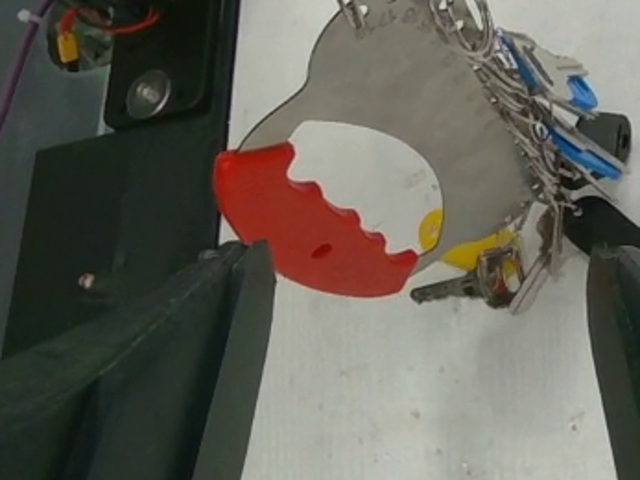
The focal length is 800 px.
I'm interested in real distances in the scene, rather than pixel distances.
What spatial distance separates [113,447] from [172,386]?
20 millimetres

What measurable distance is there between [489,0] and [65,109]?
0.270 m

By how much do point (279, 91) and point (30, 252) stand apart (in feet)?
0.562

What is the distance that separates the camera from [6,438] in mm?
75

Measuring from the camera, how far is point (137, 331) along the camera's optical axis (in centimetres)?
10.8

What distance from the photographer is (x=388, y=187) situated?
0.377m

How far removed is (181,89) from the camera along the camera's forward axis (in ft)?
1.491

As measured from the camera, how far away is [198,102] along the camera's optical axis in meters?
0.446

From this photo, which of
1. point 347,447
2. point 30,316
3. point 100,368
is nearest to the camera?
point 100,368

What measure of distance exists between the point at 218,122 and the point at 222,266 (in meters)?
0.311

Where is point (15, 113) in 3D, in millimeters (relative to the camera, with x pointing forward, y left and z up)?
(529, 188, 81)

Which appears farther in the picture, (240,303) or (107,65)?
(107,65)

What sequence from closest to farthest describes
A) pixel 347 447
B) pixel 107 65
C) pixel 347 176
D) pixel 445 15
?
pixel 445 15
pixel 347 447
pixel 347 176
pixel 107 65

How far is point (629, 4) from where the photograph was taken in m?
0.340

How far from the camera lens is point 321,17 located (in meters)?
0.431

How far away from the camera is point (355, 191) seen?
38.7cm

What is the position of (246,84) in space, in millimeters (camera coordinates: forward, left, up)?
(443, 39, 86)

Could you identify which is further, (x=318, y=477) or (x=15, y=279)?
(x=15, y=279)

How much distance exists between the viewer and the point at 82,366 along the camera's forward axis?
3.78 inches

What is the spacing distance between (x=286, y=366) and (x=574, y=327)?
0.133 metres

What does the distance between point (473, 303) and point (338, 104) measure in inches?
6.48

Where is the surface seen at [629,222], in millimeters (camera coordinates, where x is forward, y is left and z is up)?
(307, -124, 7)

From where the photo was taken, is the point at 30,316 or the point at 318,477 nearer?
the point at 318,477
